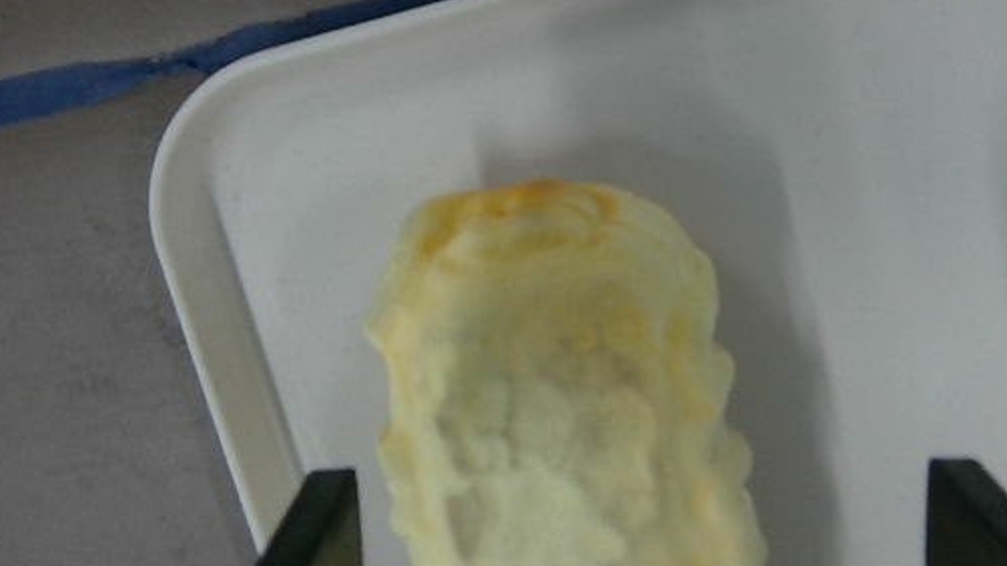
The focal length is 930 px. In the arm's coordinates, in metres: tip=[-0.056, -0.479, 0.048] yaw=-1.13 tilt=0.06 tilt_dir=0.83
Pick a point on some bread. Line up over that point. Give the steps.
Bread: at (566, 466)
Where the gripper would land: (635, 470)
Gap right in the image ~ -0.013 m
Gap up in the image ~ 0.002 m
Image right, in the arm's axes = (cos(yaw), sin(yaw)) = (cos(-1.13), sin(-1.13)) = (0.427, -0.904)
Image up, in the arm's axes = (-sin(yaw), cos(yaw)) = (0.904, 0.427)
Move = gap right * image right + gap up * image up = -0.013 * (0.427, -0.904) + 0.002 * (0.904, 0.427) = (-0.004, 0.013) m
Target = tip + move = (-0.056, -0.479) + (-0.004, 0.013) = (-0.060, -0.466) m
Length of the move = sqrt((-0.004)**2 + 0.013**2) = 0.014 m
Lined up already (within 0.02 m)? 0.014 < 0.02, so yes
